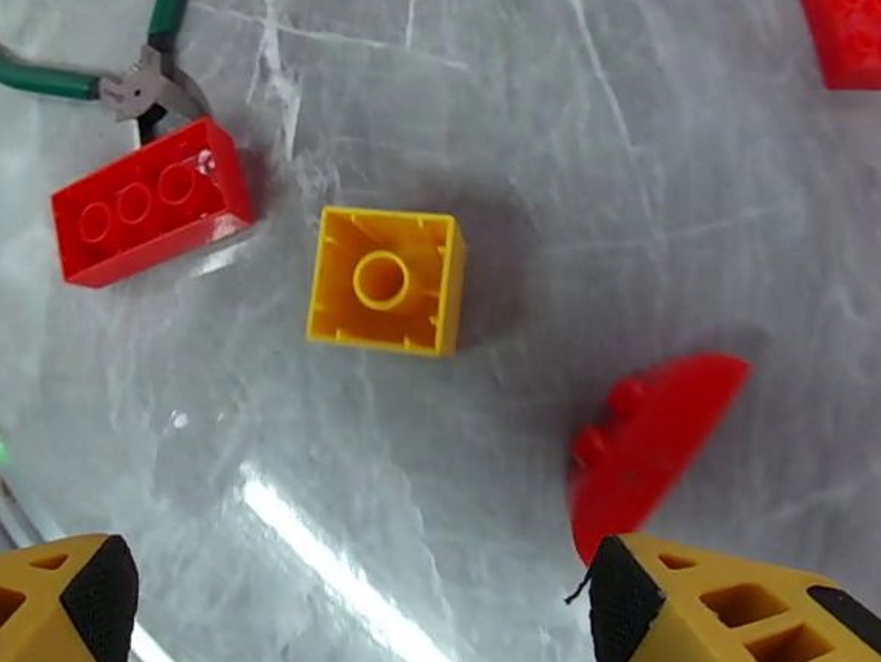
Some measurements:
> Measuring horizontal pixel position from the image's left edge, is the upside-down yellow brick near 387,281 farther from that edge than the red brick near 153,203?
yes
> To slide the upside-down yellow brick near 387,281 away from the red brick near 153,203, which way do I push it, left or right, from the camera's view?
right
